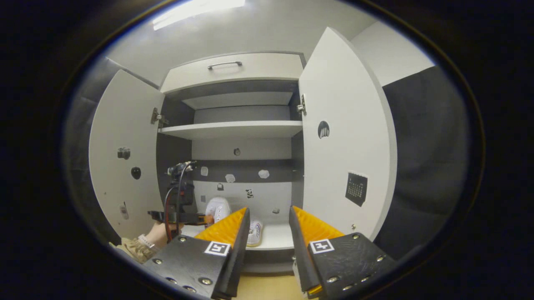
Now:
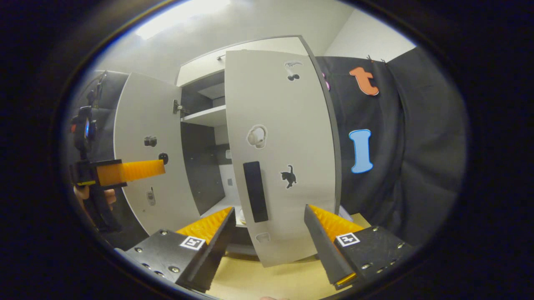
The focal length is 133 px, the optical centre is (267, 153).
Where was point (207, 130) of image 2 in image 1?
[185, 143]
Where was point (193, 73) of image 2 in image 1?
[181, 80]
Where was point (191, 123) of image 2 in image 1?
[169, 134]
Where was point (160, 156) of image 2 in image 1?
[133, 171]
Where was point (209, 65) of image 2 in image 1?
[198, 73]
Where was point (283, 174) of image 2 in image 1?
moved
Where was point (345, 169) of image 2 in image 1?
hidden
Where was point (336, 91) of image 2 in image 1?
hidden
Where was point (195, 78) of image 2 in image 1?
[181, 86]
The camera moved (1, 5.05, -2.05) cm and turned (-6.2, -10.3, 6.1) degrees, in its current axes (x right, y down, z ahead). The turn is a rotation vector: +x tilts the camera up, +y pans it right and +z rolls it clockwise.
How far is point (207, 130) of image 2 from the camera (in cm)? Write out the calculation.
In image 1: (185, 143)
Lens distortion: too large to triangulate
Depth by eye ≈ 60.0 cm
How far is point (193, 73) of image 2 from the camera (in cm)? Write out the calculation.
In image 1: (181, 80)
Lens distortion: too large to triangulate
Depth by eye ≈ 36.1 cm
